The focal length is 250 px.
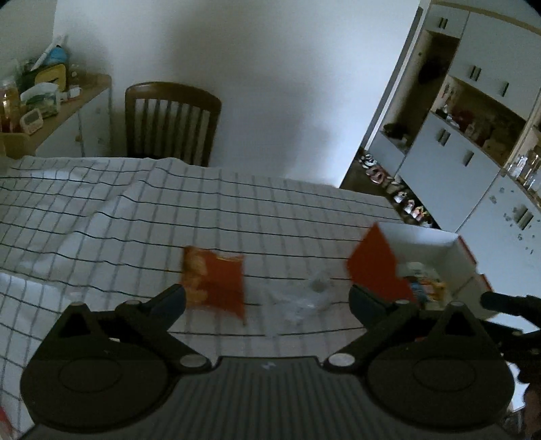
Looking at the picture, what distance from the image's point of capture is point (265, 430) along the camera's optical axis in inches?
1.46

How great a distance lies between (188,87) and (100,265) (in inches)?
33.73

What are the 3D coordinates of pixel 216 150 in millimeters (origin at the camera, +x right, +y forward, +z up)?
(-249, 1186, 371)

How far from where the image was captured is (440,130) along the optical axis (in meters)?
1.84

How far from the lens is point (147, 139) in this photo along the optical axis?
1038 millimetres

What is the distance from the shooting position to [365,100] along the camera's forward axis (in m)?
1.08

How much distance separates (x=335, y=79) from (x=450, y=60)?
2174mm

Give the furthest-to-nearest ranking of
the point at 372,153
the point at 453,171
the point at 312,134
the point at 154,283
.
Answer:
the point at 372,153 > the point at 453,171 > the point at 312,134 > the point at 154,283

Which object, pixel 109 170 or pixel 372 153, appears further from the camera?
pixel 372 153

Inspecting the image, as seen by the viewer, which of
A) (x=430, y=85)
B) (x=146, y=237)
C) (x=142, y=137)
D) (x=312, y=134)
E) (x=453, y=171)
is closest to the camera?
(x=146, y=237)

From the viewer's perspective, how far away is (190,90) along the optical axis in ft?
2.94

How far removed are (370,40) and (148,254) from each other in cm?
120.6

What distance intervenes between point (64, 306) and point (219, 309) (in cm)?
22.3

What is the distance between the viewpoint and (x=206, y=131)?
3.325ft

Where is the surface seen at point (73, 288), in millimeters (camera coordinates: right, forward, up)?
(-270, 267, -87)

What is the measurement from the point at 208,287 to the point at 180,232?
0.15m

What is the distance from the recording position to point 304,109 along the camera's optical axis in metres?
1.09

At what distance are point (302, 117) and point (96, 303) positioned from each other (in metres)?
1.13

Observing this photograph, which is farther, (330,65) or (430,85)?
(430,85)

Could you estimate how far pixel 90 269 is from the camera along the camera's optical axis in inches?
11.79

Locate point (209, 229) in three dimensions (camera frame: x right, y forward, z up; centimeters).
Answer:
(-9.9, 42.3, -0.6)

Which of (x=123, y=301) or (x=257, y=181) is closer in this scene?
(x=123, y=301)

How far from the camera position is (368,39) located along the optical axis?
2.793 ft
